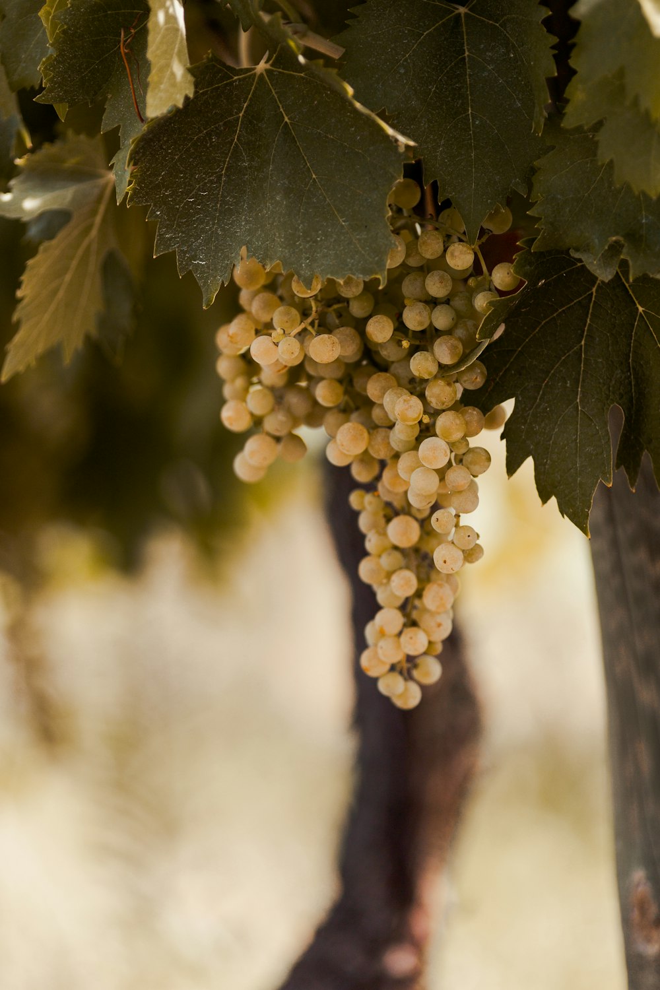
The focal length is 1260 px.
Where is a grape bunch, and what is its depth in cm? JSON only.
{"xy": [378, 413], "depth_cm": 56.9}
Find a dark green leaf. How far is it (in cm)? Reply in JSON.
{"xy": [267, 175], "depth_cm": 51.8}
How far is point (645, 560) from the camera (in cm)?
63.4
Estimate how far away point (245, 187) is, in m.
0.522
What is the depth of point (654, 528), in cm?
63.0
